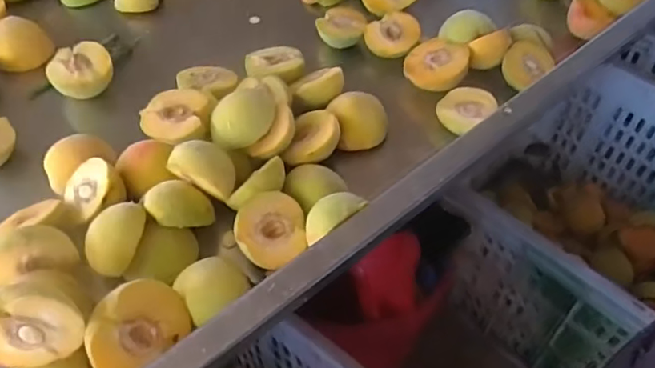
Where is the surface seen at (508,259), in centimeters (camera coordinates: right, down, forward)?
(21.7, 9.1, 69.4)

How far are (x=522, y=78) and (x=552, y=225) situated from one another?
0.377 metres

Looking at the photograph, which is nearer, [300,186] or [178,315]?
[178,315]

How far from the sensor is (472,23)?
0.598 meters

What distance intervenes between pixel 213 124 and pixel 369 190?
0.495 ft

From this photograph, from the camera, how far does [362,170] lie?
55.1cm

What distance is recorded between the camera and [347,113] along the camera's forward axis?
0.534m

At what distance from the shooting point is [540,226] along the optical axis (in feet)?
2.865

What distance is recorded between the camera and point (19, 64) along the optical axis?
0.624 meters

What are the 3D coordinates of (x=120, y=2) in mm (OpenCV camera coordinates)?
(-251, -221, 699)

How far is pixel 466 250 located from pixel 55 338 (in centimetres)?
51.6

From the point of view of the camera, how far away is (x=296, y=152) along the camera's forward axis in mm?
515

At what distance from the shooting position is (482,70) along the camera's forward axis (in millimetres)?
608

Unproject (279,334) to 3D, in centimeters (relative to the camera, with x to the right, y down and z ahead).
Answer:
(-5.0, 15.8, 60.5)

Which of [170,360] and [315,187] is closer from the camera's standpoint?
[170,360]

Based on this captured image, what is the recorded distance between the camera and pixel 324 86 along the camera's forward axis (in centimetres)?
55.7

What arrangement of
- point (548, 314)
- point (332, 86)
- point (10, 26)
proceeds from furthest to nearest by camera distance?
point (548, 314)
point (10, 26)
point (332, 86)

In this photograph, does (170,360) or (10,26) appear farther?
(10,26)

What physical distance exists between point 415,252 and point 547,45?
253mm

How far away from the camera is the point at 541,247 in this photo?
24.37 inches

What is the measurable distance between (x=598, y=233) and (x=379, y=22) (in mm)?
515

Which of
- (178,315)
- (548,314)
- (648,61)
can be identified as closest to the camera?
(178,315)

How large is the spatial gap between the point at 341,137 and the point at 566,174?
544mm
